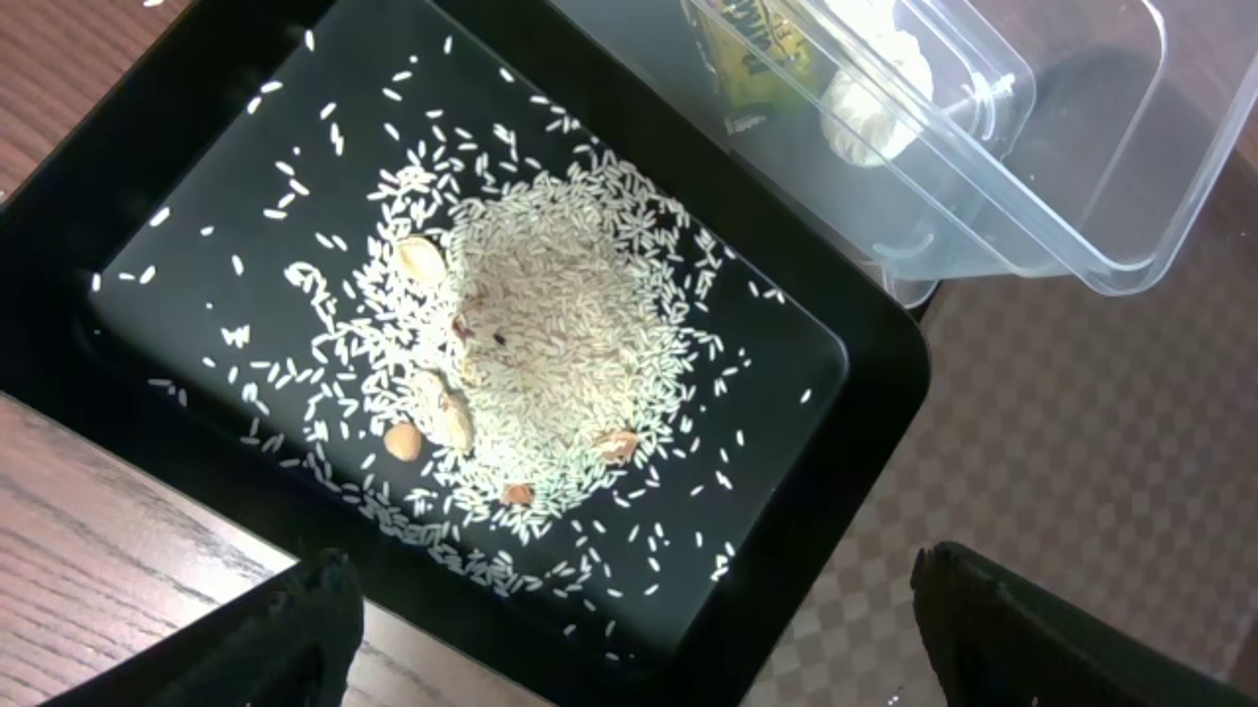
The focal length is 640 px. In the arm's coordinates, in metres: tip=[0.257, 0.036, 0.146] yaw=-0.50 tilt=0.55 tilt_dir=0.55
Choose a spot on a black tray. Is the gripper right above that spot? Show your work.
Black tray: pixel (700, 637)
Where the gripper would land: (512, 447)
Error right in the image ≈ 0.075 m
Error up in the image ≈ -0.079 m
Image right, in the arm's axes = (cos(yaw), sin(yaw)) = (cos(-0.50), sin(-0.50)) = (0.878, -0.479)
Image up, in the arm's axes = (-sin(yaw), cos(yaw)) = (0.479, 0.878)
Move = error right × image right + error up × image up = 0.075 × (0.878, -0.479) + (-0.079) × (0.479, 0.878) = (0.028, -0.105) m
Target = tip + move = (0.257, 0.036) + (0.028, -0.105) = (0.285, -0.069) m
Length of the move = √(0.028² + (-0.105)²) = 0.109 m
Lined up (within 0.02 m)? 0.109 ≥ 0.02, so no
